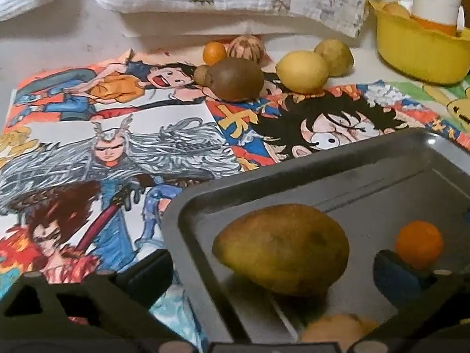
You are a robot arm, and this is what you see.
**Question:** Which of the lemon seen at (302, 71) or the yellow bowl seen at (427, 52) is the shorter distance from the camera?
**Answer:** The lemon.

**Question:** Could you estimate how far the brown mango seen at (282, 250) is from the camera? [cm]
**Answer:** 16.2 cm.

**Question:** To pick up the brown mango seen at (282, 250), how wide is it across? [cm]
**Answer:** 6.6 cm.

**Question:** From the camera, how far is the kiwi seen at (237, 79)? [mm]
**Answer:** 347 mm.

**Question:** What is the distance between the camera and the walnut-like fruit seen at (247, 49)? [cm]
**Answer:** 42.6 cm.

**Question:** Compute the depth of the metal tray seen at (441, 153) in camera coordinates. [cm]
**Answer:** 32.9 cm.

